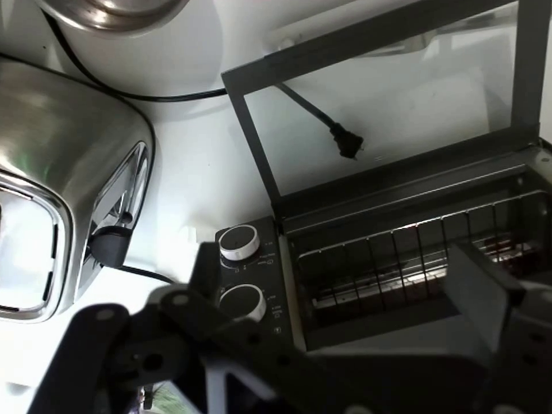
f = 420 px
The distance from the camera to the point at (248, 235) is 43cm.
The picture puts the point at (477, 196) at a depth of 42cm.
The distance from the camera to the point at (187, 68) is 41cm.
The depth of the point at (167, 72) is 41cm.
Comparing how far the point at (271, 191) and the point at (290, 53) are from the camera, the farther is the point at (271, 191).
